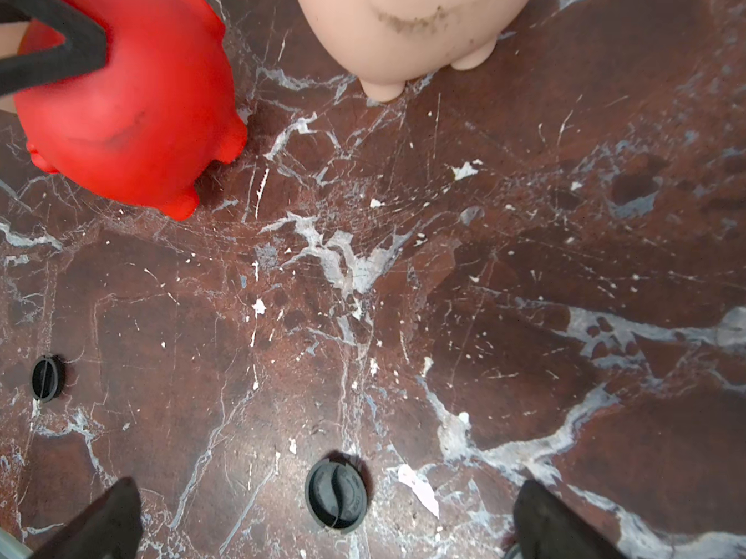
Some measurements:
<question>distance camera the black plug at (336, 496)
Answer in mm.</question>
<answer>210 mm</answer>
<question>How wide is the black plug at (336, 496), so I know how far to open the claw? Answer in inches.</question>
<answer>1.4 in</answer>
